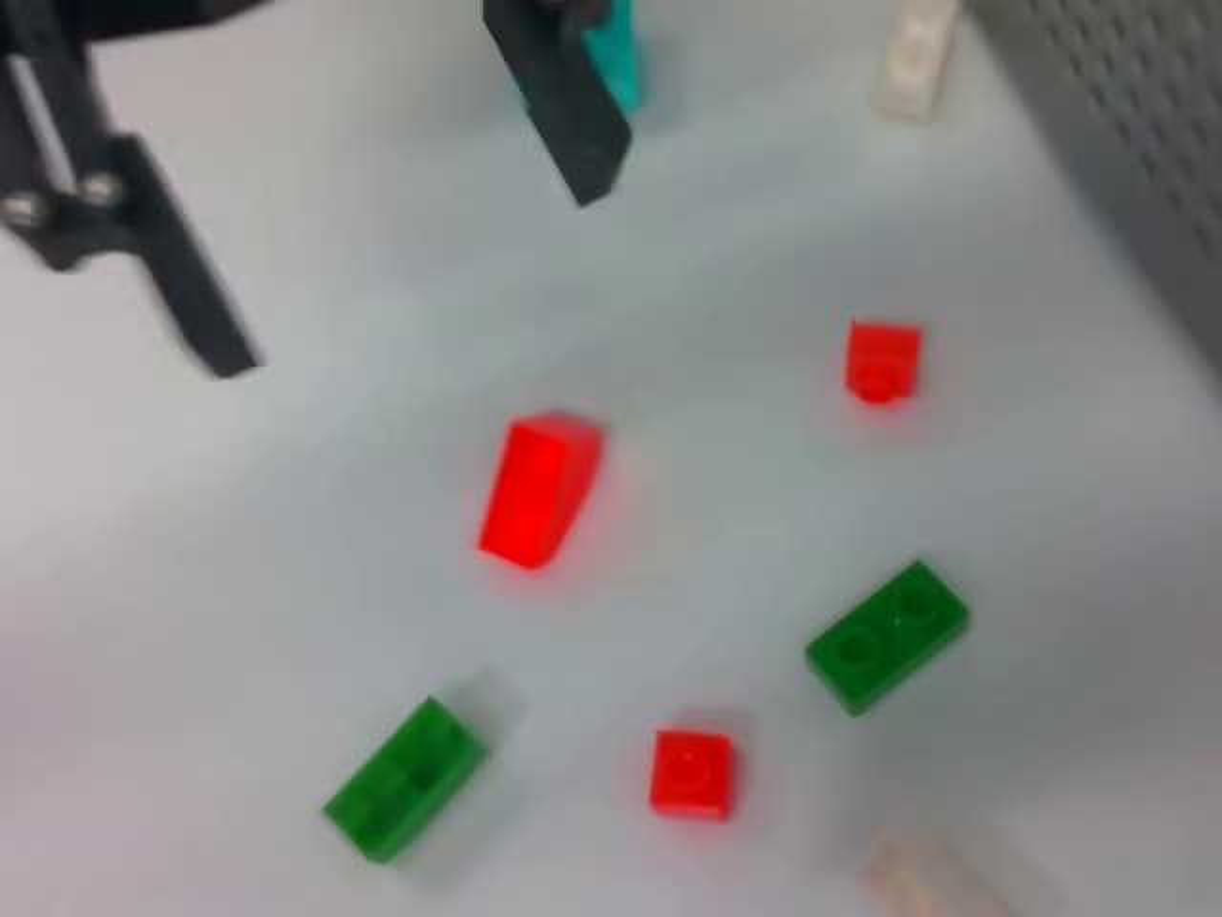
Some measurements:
For my lab report, what is the width of the green block at (913, 616)? Give it in inches. Answer: 0.7
Need to know how long the green block at (913, 616) is before moving on. Give it in inches. Answer: 1.3
Is the small red block at (548, 459)'s width under 2in? Answer: Yes
